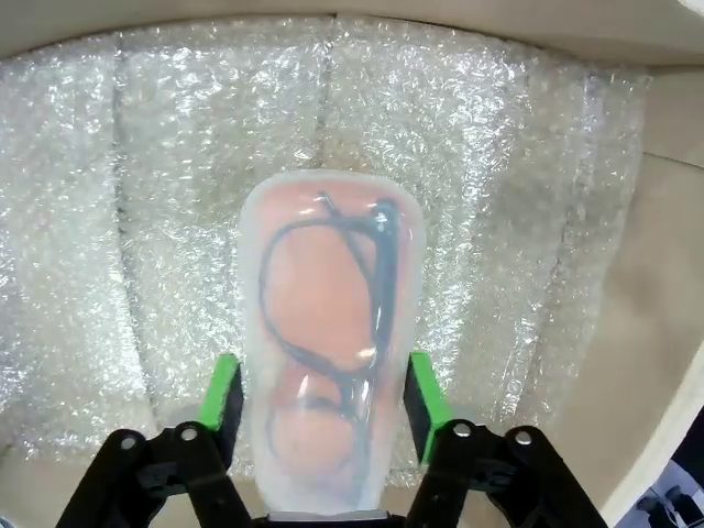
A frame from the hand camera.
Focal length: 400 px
the pink case at [331, 275] compared to the surface at [216, 251], nearer: The pink case at [331, 275]
the surface at [515, 308] z distance from camera: 17.8 cm
the surface at [297, 260] to the pink case at [331, 275] straight line: 1.2 cm
3D distance between the surface at [631, 24] and the surface at [567, 96]: 5.6 cm
